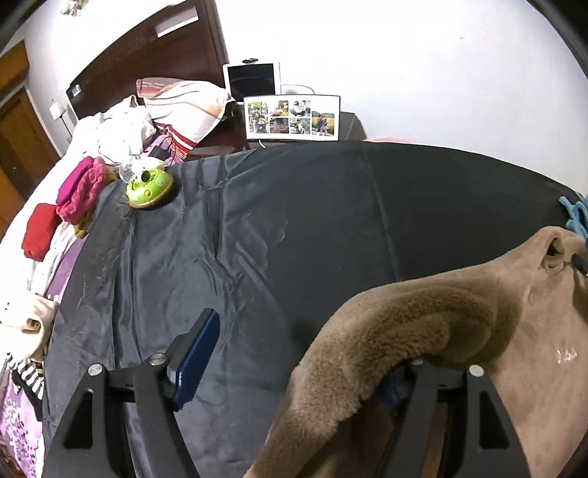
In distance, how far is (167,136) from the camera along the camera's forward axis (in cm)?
78.8

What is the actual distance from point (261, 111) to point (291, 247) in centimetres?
57.7

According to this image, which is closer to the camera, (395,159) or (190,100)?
(395,159)

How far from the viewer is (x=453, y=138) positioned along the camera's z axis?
0.681 meters

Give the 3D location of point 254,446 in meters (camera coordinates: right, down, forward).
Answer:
(-0.026, 0.144, 0.112)

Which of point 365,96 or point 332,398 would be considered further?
point 365,96

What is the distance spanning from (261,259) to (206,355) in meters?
0.123

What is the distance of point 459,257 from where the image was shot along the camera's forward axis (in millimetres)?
188

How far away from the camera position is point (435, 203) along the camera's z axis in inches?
9.04

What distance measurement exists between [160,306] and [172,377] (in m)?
0.146

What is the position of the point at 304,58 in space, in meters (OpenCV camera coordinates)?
(0.045, -0.663, 0.666)

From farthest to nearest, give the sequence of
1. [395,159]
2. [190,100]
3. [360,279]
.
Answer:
[190,100], [395,159], [360,279]

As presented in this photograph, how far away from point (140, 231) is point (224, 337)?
17.6cm

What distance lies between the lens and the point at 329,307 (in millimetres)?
174

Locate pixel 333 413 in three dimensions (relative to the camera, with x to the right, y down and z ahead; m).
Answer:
(0.015, 0.061, 0.065)

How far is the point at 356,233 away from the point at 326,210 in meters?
0.039

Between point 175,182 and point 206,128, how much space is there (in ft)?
1.832

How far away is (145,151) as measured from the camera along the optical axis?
2.778ft

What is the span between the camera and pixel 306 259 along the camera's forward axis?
0.660 feet

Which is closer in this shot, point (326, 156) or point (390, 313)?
point (390, 313)

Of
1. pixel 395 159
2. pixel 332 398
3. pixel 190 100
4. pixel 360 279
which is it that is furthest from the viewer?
pixel 190 100

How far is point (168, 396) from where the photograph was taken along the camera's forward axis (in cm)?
5.5

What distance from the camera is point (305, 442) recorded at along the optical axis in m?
0.060
